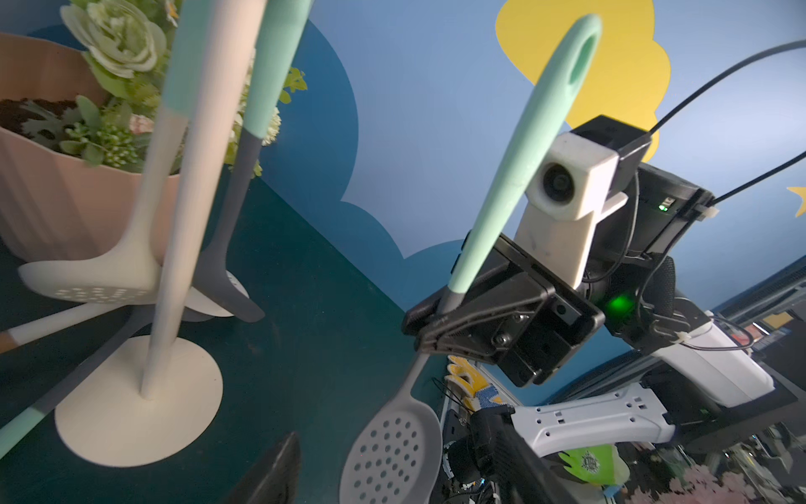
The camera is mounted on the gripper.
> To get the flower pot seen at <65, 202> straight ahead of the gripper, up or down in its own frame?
up
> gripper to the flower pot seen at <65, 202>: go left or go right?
left
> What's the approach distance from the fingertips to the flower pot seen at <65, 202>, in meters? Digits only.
0.193
